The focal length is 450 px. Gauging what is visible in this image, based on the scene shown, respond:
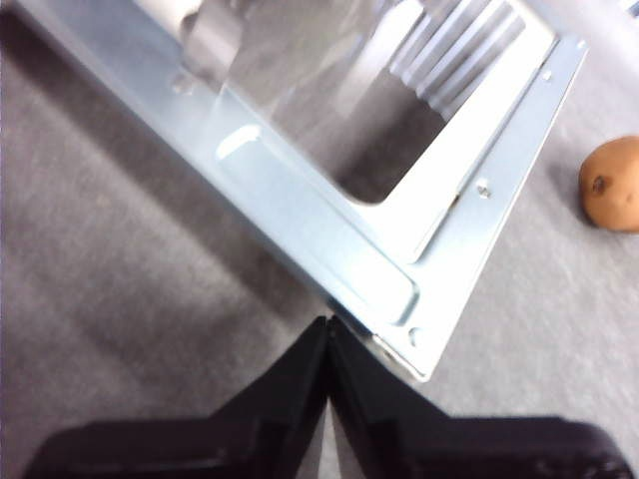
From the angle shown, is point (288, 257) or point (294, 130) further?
point (294, 130)

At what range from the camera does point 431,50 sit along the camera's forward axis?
29.8 centimetres

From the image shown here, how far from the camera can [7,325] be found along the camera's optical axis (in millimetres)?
125

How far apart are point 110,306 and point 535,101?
219 mm

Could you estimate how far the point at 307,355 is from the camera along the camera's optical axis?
0.104 metres

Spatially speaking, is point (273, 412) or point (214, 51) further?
point (214, 51)

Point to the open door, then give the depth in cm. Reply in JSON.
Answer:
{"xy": [420, 290], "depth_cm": 13.8}

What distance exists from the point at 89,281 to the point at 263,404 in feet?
0.280

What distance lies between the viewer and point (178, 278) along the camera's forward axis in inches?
6.06

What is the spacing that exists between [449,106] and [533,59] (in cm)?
5.2

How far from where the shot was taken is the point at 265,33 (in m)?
0.224

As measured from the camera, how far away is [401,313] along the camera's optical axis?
0.430 ft

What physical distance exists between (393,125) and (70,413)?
0.196 m

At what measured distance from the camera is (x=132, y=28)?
0.136 metres

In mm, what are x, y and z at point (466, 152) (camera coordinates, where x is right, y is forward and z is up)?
(58, 187, 36)

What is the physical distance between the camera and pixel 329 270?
0.127 meters

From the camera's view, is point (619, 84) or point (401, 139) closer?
point (401, 139)

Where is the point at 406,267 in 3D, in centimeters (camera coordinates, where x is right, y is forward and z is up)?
(2.5, 14.1, -0.9)
